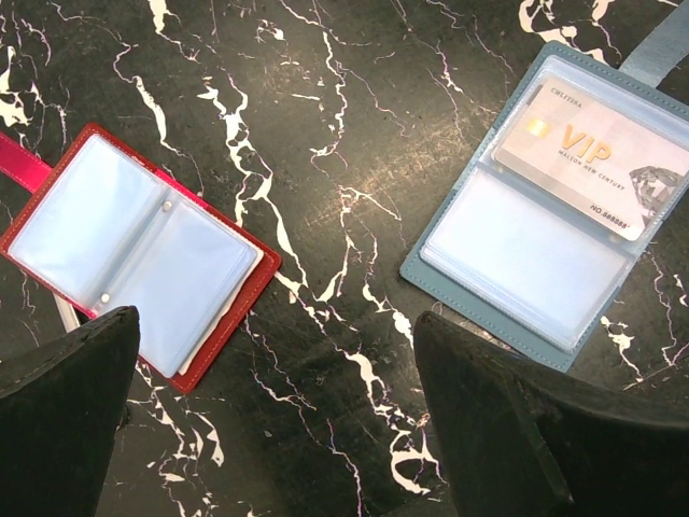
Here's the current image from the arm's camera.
<question>How far is the red-edged holder @ x=136, y=259 displaced sideways from the gripper fingers?</question>
<answer>Left: 8.9 cm</answer>
<question>What is the remaining forward travel for the fingers to reach the red-edged holder @ x=136, y=259?</question>
<answer>10.7 cm</answer>
<question>What's the distance to the card holder @ x=533, y=252 from the camera position?</question>
<answer>24.9 cm</answer>
<question>Is the target, the card holder @ x=533, y=252, left or right of where the fingers are?</question>
<answer>Right</answer>
